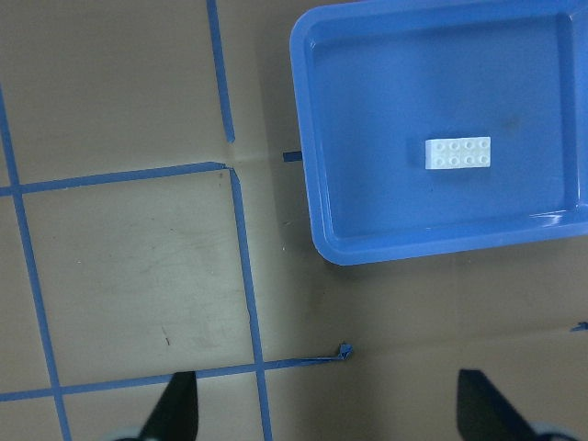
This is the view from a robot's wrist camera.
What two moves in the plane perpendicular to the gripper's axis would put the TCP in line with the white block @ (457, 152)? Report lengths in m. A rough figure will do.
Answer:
0.16 meters to the right / 0.10 meters up
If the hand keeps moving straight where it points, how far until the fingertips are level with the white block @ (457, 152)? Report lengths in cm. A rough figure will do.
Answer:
Around 31 centimeters
